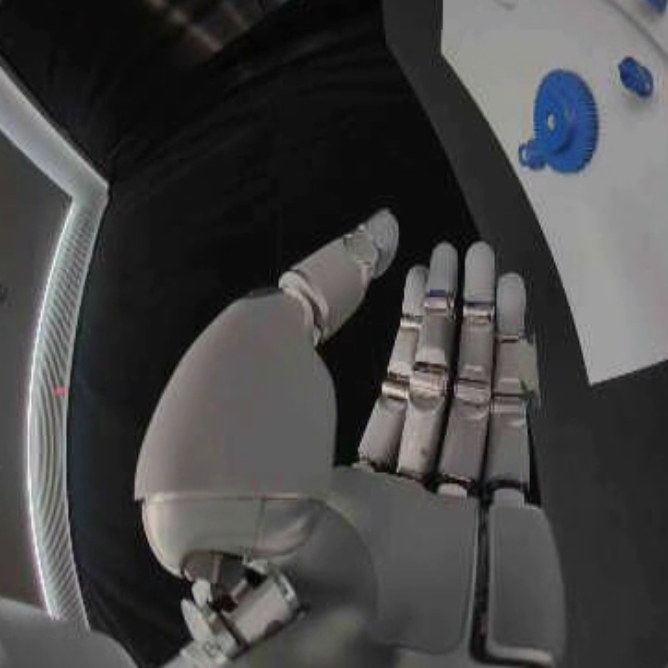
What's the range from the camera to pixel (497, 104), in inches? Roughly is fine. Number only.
7
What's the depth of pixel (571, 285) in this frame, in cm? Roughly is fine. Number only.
14
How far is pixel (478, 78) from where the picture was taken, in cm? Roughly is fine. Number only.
18
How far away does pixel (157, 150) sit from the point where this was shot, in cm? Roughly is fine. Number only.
125
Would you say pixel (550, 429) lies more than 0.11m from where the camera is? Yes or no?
yes
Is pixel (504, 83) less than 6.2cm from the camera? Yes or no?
no
